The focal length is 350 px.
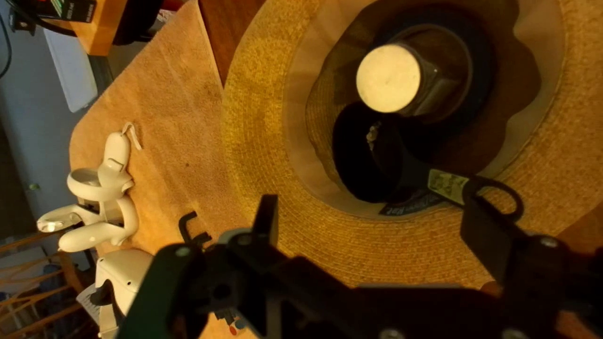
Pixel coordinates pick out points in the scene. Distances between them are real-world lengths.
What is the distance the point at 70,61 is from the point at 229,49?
224.0 cm

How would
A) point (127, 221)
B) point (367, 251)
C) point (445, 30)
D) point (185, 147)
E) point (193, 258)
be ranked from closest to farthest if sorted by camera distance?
point (193, 258) < point (367, 251) < point (445, 30) < point (185, 147) < point (127, 221)

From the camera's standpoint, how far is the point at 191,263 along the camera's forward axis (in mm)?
102

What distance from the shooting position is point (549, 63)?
184mm

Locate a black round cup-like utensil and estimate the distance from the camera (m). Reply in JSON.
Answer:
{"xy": [360, 159], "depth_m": 0.320}

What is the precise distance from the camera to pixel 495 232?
0.132m

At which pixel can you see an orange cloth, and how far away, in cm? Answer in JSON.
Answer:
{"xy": [174, 122], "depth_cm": 53.8}

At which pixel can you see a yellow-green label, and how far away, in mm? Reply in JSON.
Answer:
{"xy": [447, 186], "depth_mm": 209}

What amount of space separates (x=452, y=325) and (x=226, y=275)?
0.221 ft

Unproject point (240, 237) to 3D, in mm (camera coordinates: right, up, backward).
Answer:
(-21, -22, -115)

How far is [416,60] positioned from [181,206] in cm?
47.5

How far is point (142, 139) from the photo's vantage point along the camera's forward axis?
1.984 ft

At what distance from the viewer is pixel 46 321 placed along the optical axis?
1.790 metres

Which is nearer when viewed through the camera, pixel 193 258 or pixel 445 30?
pixel 193 258

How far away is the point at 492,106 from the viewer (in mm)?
281

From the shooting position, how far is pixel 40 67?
2.707 metres

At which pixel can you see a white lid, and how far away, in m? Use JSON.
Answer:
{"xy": [388, 79], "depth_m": 0.220}

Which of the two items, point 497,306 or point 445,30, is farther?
point 445,30

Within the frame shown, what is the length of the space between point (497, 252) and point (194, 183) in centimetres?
47.8

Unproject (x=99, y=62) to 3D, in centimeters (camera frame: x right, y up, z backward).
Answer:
(-124.7, 65.8, -210.9)

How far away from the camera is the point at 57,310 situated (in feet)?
7.074
